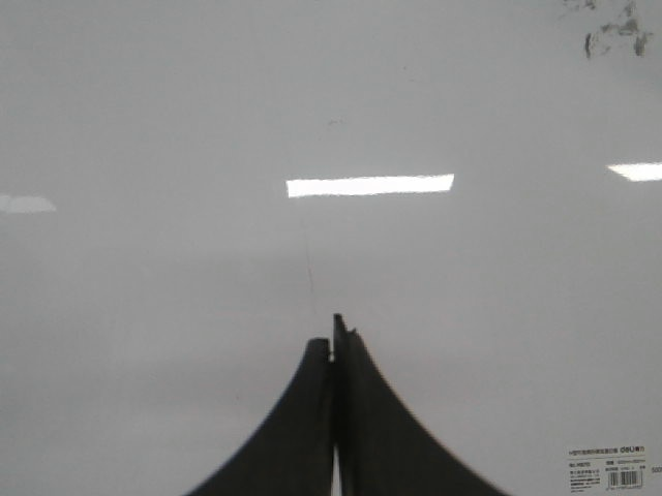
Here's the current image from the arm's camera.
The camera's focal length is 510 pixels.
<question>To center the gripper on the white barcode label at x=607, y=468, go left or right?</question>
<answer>Right.</answer>
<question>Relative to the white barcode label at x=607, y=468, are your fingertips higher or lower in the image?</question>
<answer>Higher.</answer>
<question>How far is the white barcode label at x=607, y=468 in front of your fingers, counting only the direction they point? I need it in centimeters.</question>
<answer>About 13.3 centimeters.</answer>
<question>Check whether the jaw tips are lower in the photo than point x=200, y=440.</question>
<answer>No.</answer>
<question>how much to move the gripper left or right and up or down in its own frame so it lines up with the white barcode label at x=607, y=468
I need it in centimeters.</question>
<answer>Right by 15.7 centimeters, down by 15.8 centimeters.</answer>
